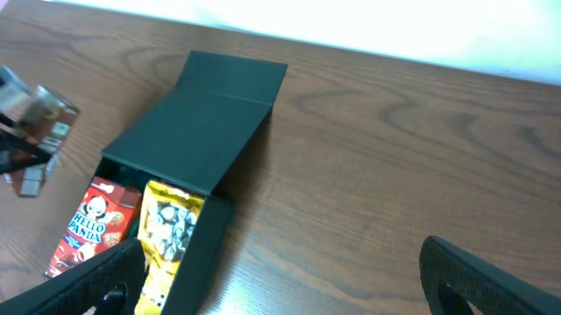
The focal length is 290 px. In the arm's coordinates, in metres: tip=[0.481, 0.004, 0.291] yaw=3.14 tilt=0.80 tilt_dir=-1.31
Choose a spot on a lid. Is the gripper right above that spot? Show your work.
Lid: pixel (181, 144)
Where the gripper would land: (339, 256)
Error right in the image: about -0.212 m
Error up in the image: about 0.153 m
Image right, in the arm's axes = (cos(yaw), sin(yaw)) = (cos(3.14), sin(3.14)) = (-1.000, 0.002)
Image up, in the arm's axes = (-sin(yaw), cos(yaw)) = (-0.002, -1.000)
Move = error right * image right + error up * image up = -0.212 * (-1.000, 0.002) + 0.153 * (-0.002, -1.000) = (0.212, -0.153) m
Goal = tip + move = (0.481, 0.004) + (0.212, -0.153) = (0.693, -0.149) m
Distance to move = sqrt(0.212^2 + (-0.153)^2) = 0.261 m
Lined up (within 0.02 m)? 0.261 >= 0.02, so no
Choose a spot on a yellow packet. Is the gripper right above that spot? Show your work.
Yellow packet: pixel (170, 213)
Where the gripper would land: (339, 256)
Error right in the image: about -0.215 m
Error up in the image: about 0.054 m
Image right, in the arm's axes = (cos(yaw), sin(yaw)) = (cos(3.14), sin(3.14)) = (-1.000, 0.002)
Image up, in the arm's axes = (-sin(yaw), cos(yaw)) = (-0.002, -1.000)
Move = error right * image right + error up * image up = -0.215 * (-1.000, 0.002) + 0.054 * (-0.002, -1.000) = (0.215, -0.054) m
Goal = tip + move = (0.481, 0.004) + (0.215, -0.054) = (0.696, -0.050) m
Distance to move = sqrt(0.215^2 + (-0.054)^2) = 0.222 m
Lined up (within 0.02 m)? 0.222 >= 0.02, so no
